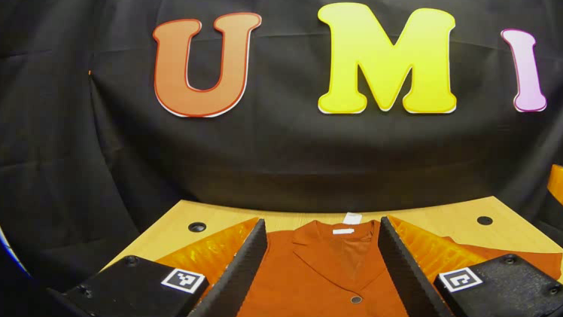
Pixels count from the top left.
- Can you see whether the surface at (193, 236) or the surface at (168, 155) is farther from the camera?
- The surface at (168, 155)
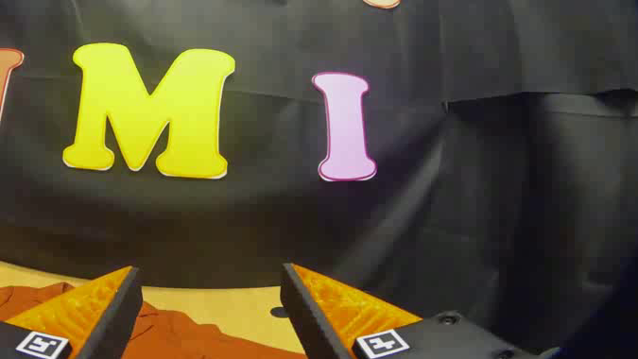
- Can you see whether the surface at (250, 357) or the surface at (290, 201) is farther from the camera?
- The surface at (290, 201)
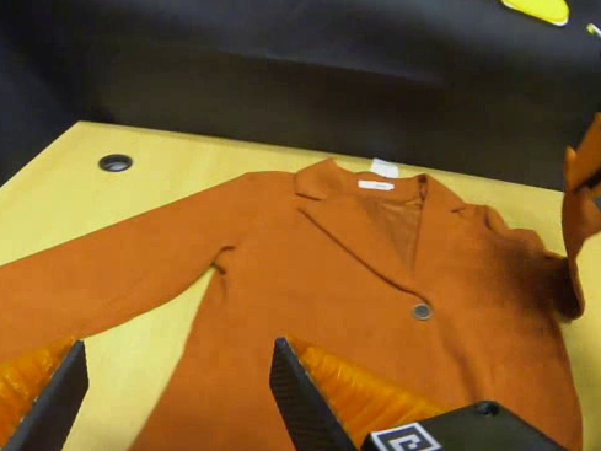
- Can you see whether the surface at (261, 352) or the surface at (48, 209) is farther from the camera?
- The surface at (48, 209)
